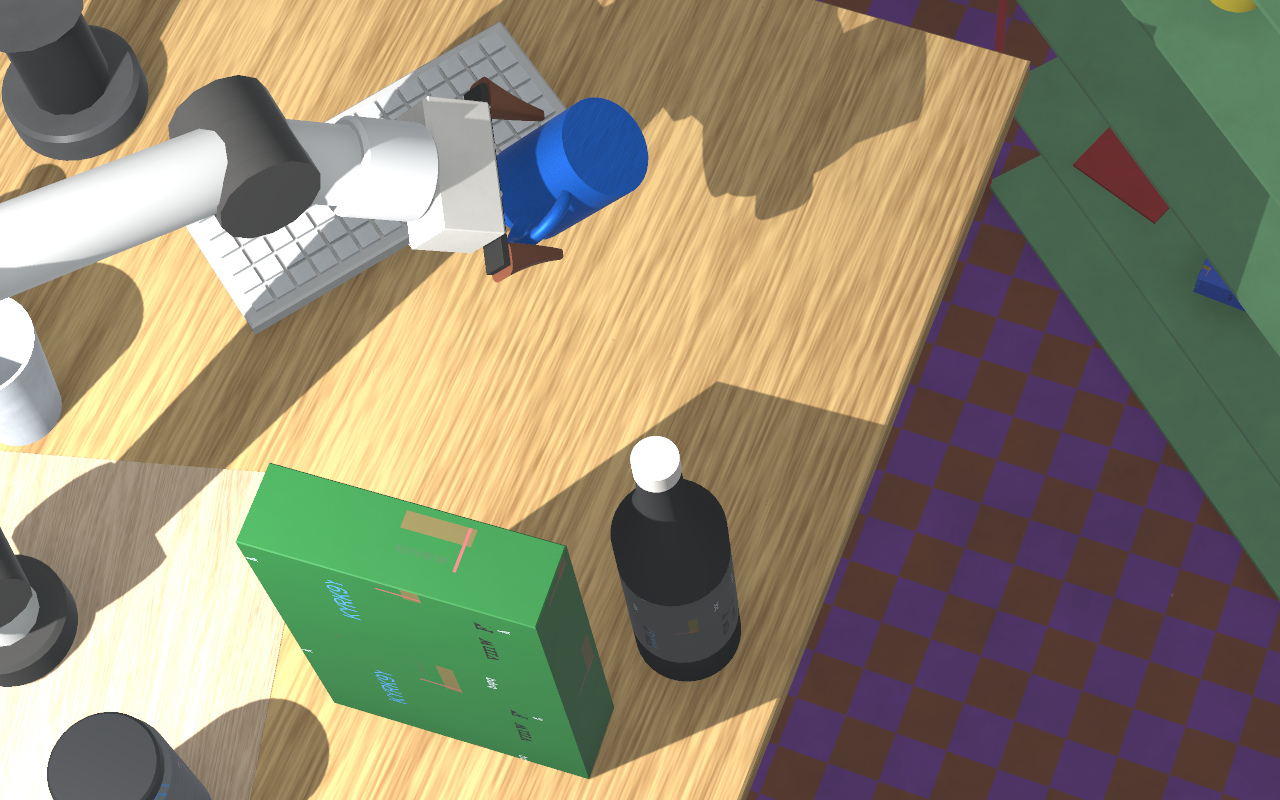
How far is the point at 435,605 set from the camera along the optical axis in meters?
1.46

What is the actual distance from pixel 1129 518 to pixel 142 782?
3.989 feet

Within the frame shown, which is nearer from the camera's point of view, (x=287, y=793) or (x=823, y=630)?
(x=287, y=793)

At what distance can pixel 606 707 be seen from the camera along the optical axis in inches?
66.84

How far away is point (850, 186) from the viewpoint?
1892 millimetres

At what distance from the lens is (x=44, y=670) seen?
176.2 centimetres

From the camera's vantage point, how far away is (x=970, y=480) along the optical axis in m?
2.50

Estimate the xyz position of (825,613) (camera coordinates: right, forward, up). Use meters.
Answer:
(0.186, 2.456, -0.214)

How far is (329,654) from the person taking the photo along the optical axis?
5.353 ft

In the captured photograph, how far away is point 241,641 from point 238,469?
13.8cm

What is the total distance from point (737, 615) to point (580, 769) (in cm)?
15.2

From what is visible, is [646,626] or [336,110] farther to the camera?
[336,110]

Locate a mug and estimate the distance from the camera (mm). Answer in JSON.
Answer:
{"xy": [570, 169], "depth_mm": 1648}

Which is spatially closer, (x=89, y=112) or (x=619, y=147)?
(x=619, y=147)

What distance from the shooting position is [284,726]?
1.74 meters

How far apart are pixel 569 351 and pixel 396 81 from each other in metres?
0.28

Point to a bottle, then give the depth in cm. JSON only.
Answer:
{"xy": [675, 567], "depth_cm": 155.1}

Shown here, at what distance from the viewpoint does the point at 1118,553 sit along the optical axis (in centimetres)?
245.7

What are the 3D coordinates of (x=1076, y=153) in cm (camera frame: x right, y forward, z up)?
(43.5, 244.0, 24.6)
